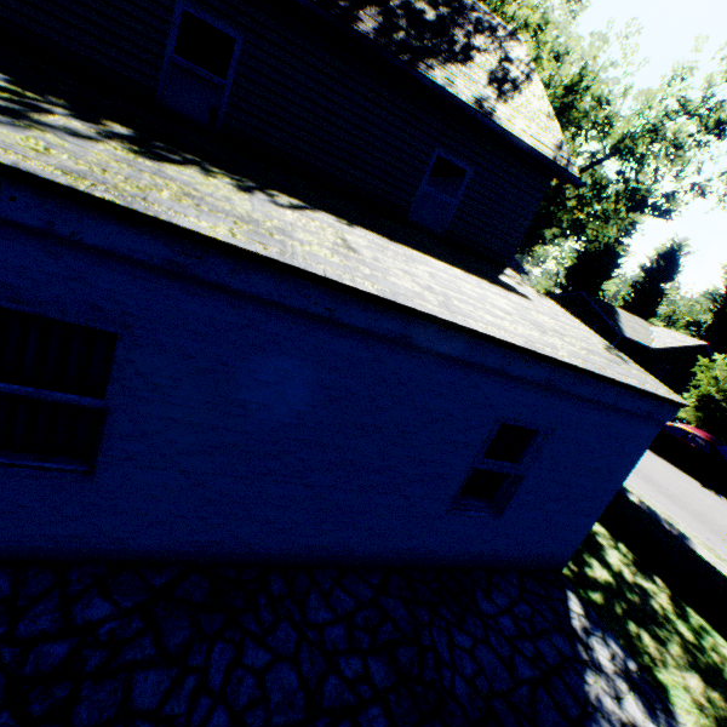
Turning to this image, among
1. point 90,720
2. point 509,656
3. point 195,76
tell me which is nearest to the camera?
point 90,720

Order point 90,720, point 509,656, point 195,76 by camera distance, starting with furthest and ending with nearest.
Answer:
point 195,76
point 509,656
point 90,720

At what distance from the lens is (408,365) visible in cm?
406

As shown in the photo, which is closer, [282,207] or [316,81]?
[282,207]

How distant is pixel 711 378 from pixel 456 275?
2200 cm

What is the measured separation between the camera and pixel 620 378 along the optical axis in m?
5.05

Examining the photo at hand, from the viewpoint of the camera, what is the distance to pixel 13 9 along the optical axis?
18.2 feet

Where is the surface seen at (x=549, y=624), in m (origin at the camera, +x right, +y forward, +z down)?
(2.63, 5.51, 3.68)

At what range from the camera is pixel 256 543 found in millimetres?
4464

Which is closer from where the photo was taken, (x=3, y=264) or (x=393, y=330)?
(x=3, y=264)

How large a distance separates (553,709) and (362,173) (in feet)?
28.6

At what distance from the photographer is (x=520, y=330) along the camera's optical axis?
4783 mm

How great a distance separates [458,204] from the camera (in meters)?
8.68

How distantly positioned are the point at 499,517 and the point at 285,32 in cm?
859

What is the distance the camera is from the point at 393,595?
4.95 metres

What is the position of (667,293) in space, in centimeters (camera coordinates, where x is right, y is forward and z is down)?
(3716, 4675, -854)

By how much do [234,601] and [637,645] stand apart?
235 inches

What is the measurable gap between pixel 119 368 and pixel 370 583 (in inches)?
153

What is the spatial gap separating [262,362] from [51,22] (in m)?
6.60

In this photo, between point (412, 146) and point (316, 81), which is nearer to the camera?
point (316, 81)

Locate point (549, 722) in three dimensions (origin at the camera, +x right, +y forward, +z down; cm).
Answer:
(200, 422, 386)

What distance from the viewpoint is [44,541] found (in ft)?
12.1

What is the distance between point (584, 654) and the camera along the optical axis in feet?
17.2
